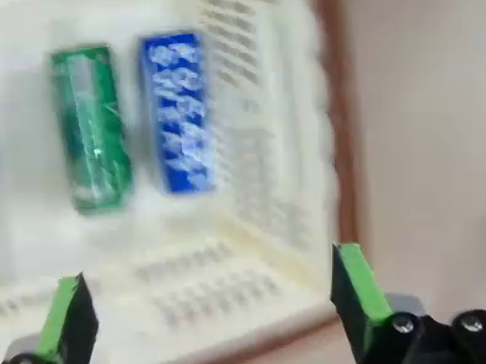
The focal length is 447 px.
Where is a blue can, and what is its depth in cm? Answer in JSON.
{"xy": [175, 112], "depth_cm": 34.4}
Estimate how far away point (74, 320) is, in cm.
11.8
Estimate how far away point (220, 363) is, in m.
0.20
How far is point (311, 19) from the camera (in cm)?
20.8
